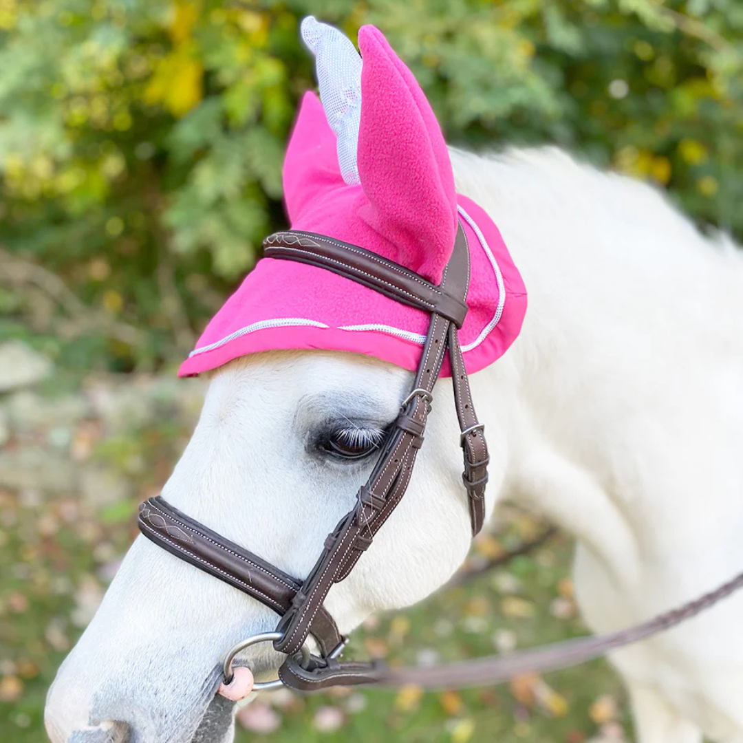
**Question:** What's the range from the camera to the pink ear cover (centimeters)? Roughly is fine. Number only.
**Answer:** 77

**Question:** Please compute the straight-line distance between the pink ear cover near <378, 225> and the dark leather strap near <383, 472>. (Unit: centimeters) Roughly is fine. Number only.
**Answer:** 20

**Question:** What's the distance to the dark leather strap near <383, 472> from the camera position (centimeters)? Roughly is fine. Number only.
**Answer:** 76

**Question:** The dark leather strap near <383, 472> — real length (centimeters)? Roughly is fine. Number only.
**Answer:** 36

